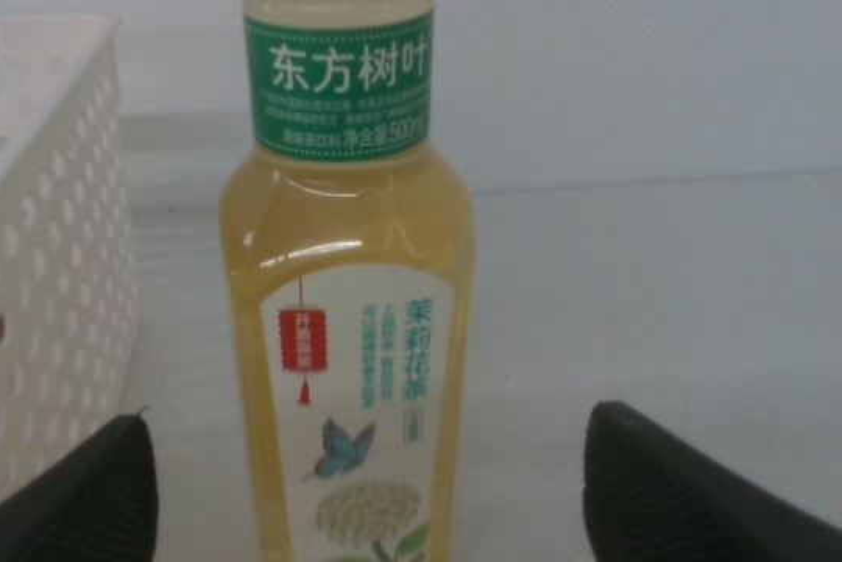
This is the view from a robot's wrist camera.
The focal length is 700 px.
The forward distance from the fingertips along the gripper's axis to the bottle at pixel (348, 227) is 43 millimetres.
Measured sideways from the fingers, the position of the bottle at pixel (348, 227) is 4 millimetres to the left.
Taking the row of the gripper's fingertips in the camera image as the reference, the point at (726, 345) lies above it.
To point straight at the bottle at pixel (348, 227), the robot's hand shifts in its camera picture up.
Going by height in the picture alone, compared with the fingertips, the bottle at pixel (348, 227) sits higher.
